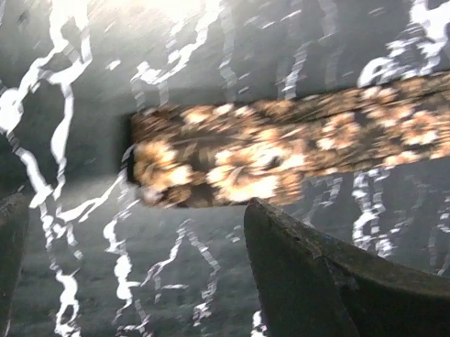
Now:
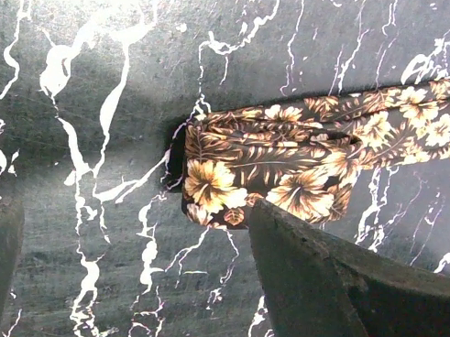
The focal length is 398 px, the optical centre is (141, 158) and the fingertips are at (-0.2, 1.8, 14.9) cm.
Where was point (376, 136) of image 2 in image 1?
[341, 138]
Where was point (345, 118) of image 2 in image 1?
[301, 120]
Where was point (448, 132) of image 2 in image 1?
[431, 129]
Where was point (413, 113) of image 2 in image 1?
[381, 112]
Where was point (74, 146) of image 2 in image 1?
[34, 172]
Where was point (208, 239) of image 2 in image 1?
[181, 253]
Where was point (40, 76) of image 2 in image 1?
out of view
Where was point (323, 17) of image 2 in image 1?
[253, 38]
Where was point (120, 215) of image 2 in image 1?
[88, 231]
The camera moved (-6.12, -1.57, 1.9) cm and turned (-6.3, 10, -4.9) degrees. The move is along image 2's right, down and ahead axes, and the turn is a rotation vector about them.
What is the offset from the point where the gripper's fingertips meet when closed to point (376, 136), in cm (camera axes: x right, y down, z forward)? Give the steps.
In image 1: (341, 138)
Lens distortion: small
Corrected for the turn = (341, 138) rotated by (6.3, -10, 4.9) degrees = (264, 110)
Disparity in x = 264 - 376 = -112 px
Pixels from centre = 264 - 141 = 123 px
Depth = (focal length * move right - pixels from centre * move ahead) / disparity = (398 * (-6.12) - 123 * 1.9) / (-112) = (-2435.76 - 233.7) / (-112) = -2669.46 / (-112) = 23.8 cm
Right of the camera = (x - centre x) * depth / focal length = (376 - 141) * 23.8 / 398 = 14.1 cm
Down from the camera = (y - centre y) * depth / focal length = (136 - 158) * 23.8 / 398 = -1.3 cm
From the fingertips = (right, down, depth) - fingertips = (14.1, -1.3, 23.8) - (-0.2, 1.8, 14.9) = (14.3, -3.1, 8.9) cm
Between the fingers? no
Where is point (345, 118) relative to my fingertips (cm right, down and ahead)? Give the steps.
In image 1: (301, 120)
Lens distortion: small
Corrected for the turn = (301, 120) rotated by (6.3, -10, 4.9) degrees = (231, 89)
Disparity in x = 231 - 345 = -114 px
Pixels from centre = 231 - 141 = 90 px
Depth = (focal length * move right - pixels from centre * move ahead) / disparity = (398 * (-6.12) - 90 * 1.9) / (-114) = (-2435.76 - 171) / (-114) = -2606.76 / (-114) = 22.9 cm
Right of the camera = (x - centre x) * depth / focal length = (345 - 141) * 22.9 / 398 = 11.7 cm
Down from the camera = (y - centre y) * depth / focal length = (118 - 158) * 22.9 / 398 = -2.3 cm
From the fingertips = (right, down, depth) - fingertips = (11.7, -2.3, 22.9) - (-0.2, 1.8, 14.9) = (11.9, -4.1, 8.0) cm
Between the fingers? no
